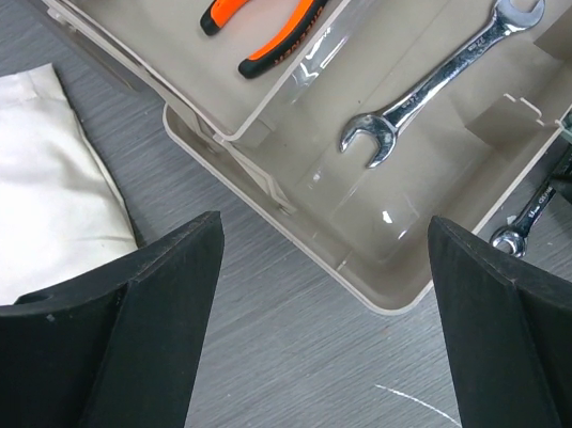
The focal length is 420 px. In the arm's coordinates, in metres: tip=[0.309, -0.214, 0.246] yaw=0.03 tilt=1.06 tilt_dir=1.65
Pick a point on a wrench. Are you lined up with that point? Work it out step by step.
Wrench: at (384, 124)
Going straight down, the gripper lands at: (346, 238)
Error right in the picture ≈ 0.034 m
Error up in the picture ≈ 0.099 m
Picture right, in the arm's axes = (cos(yaw), sin(yaw)) = (cos(0.03), sin(0.03)) = (1.000, 0.030)
Picture up, in the arm's axes = (-sin(yaw), cos(yaw)) = (-0.030, 1.000)
Move = error right × picture right + error up × picture up = 0.034 × (1.000, 0.030) + 0.099 × (-0.030, 1.000) = (0.031, 0.100) m
New position = tip + move = (0.309, -0.214) + (0.031, 0.100) = (0.340, -0.114) m
Distance to move = √(0.031² + 0.100²) = 0.105 m
Lined up (within 0.02 m)? 0.105 ≥ 0.02, so no
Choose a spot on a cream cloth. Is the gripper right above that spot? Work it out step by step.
Cream cloth: at (58, 218)
Going straight down, the gripper lands at: (346, 238)
Error right in the picture ≈ -0.249 m
Error up in the picture ≈ 0.013 m
Picture right, in the arm's axes = (cos(yaw), sin(yaw)) = (cos(0.03), sin(0.03)) = (1.000, 0.030)
Picture up, in the arm's axes = (-sin(yaw), cos(yaw)) = (-0.030, 1.000)
Move = error right × picture right + error up × picture up = -0.249 × (1.000, 0.030) + 0.013 × (-0.030, 1.000) = (-0.249, 0.006) m
New position = tip + move = (0.309, -0.214) + (-0.249, 0.006) = (0.060, -0.208) m
Distance to move = √((-0.249)² + 0.006²) = 0.249 m
Lined up (within 0.02 m)? 0.249 ≥ 0.02, so no
